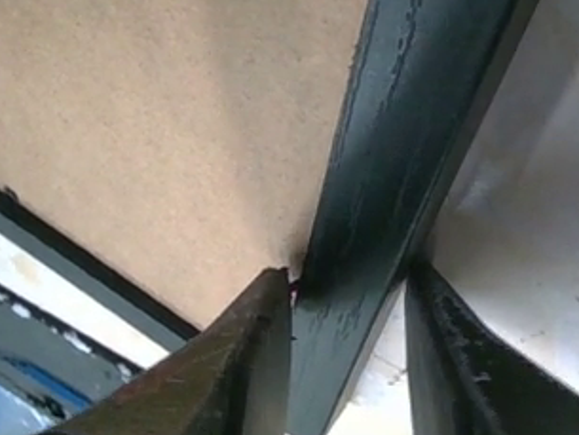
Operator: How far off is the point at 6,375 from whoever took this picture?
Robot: approx. 41.5 cm
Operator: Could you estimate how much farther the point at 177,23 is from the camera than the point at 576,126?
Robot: approx. 2.6 cm
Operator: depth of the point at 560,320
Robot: approx. 13.3 cm
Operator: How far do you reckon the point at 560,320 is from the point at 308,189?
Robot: approx. 4.7 cm
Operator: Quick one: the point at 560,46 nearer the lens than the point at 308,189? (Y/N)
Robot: Y
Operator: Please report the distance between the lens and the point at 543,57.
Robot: approx. 9.7 cm
